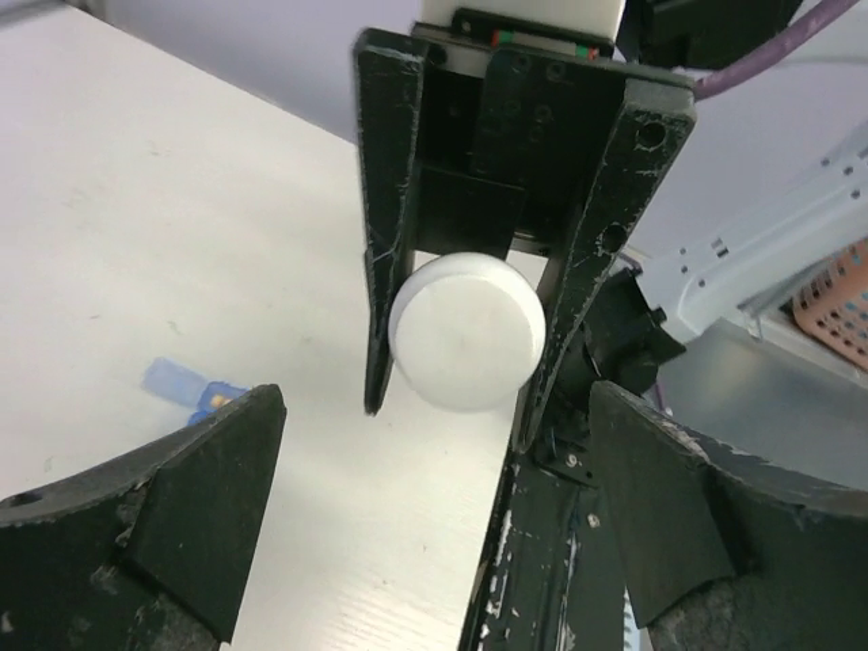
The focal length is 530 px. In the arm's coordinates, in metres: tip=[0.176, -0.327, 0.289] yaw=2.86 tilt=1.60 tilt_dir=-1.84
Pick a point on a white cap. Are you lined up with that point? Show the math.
White cap: at (465, 319)
Where the gripper would land if it went straight down: (433, 392)
Error right in the picture: about 0.003 m
Error up in the picture: about 0.012 m
Picture right, in the arm's axes = (cos(yaw), sin(yaw)) = (cos(2.86), sin(2.86)) = (-0.961, 0.278)
Picture up, in the arm's axes = (-sin(yaw), cos(yaw)) = (-0.278, -0.961)
Move = error right * picture right + error up * picture up = 0.003 * (-0.961, 0.278) + 0.012 * (-0.278, -0.961) = (-0.006, -0.011) m
New position = tip + move = (0.176, -0.327) + (-0.006, -0.011) = (0.170, -0.338) m
Length of the move = sqrt((-0.006)^2 + (-0.011)^2) = 0.013 m
Lined up (within 0.02 m)? 0.013 < 0.02, so yes
